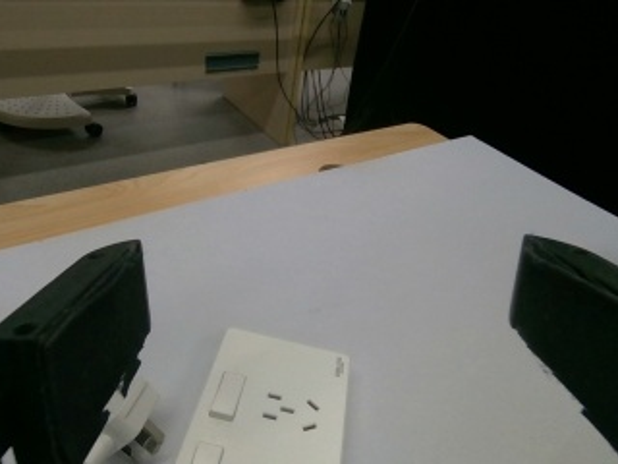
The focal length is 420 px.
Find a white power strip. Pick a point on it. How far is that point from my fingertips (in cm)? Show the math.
Where the fingertips would meet: pixel (324, 256), depth: about 11.2 cm
White power strip: pixel (269, 414), depth: about 23.7 cm
Forward = object depth - fingertip depth = 23.7 - 11.2 = 12.5 cm
Right of the fingertips: about -1.9 cm
Down from the fingertips: about 9.8 cm
Straight-line distance = sqrt(forward^2 + right^2 + down^2) = sqrt(12.5^2 + (-1.9)^2 + 9.8^2) = 16.0 cm
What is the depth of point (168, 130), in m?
1.806
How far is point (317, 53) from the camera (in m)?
1.671
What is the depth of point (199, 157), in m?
1.659
